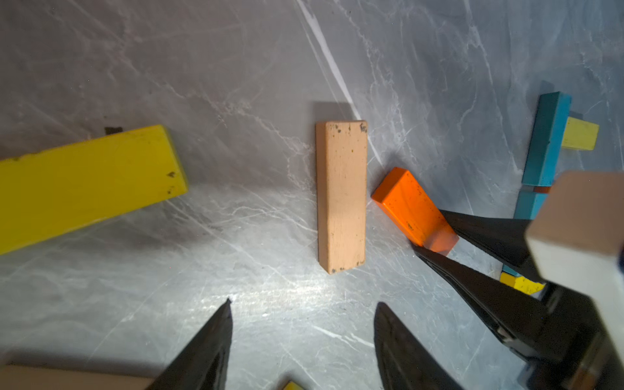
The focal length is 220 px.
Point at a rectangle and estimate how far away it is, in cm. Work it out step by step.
Location: (341, 137)
Endpoints: (341, 121), (341, 270)
Apparent span = 270 - 121 = 149 px
True span ~ 8.7 cm
Distance from the camera = focal length * true span / apparent span = 220 * 8.7 / 149 = 12.8 cm
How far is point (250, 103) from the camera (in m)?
0.117
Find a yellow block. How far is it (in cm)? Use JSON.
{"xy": [70, 186], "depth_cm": 8.4}
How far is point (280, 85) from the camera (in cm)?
12.2
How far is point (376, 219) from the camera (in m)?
0.166
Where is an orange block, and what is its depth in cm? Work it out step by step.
Location: (399, 195)
Endpoints: (400, 229), (431, 200)
Apparent span = sqrt((431 - 400)**2 + (229 - 200)**2) = 42 px
True span ~ 3.2 cm
Distance from the camera = focal length * true span / apparent span = 220 * 3.2 / 42 = 16.8 cm
